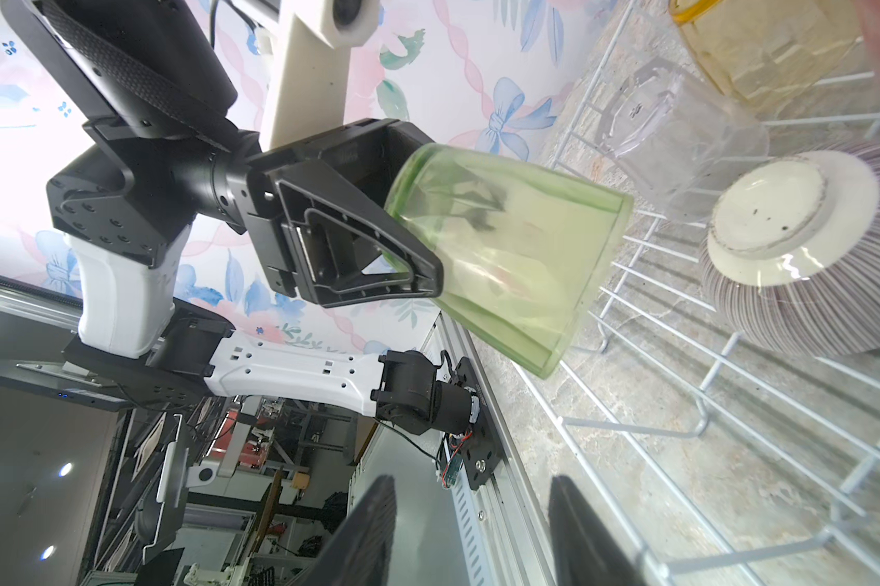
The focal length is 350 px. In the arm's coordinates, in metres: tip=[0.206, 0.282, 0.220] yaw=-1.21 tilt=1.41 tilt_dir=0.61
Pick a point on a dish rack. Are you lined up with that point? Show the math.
Dish rack: pixel (779, 480)
Going straight down, the gripper lands at: (817, 575)
Offset right in the image ≈ 0.008 m, ignoring height (the point only appears left of the landing spot because of the viewpoint)
Offset up in the image ≈ 0.040 m
Image right, in the arm's axes = (cos(yaw), sin(yaw)) = (cos(-1.21), sin(-1.21)) = (0.353, -0.936)
Image up, in the arm's axes = (-sin(yaw), cos(yaw)) = (0.936, 0.353)
Move = offset right · image right + offset up · image up = 0.008 · (0.353, -0.936) + 0.040 · (0.936, 0.353) = (0.040, 0.007) m
Goal = tip + move = (0.206, 0.282) + (0.040, 0.007) = (0.246, 0.289) m
Distance to move = √(0.040² + 0.007²) = 0.041 m
Lined up (within 0.02 m)? 0.041 ≥ 0.02, so no
